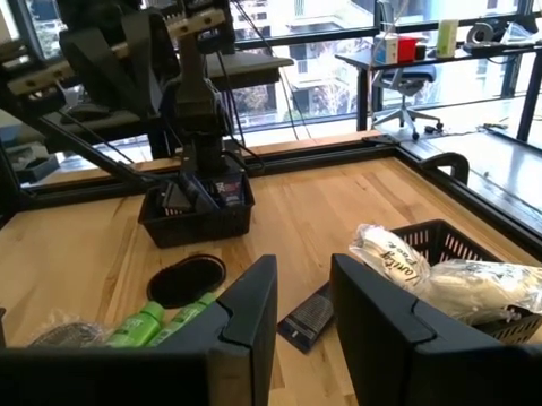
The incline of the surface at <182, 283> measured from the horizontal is 4°.
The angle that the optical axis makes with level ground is 28°.
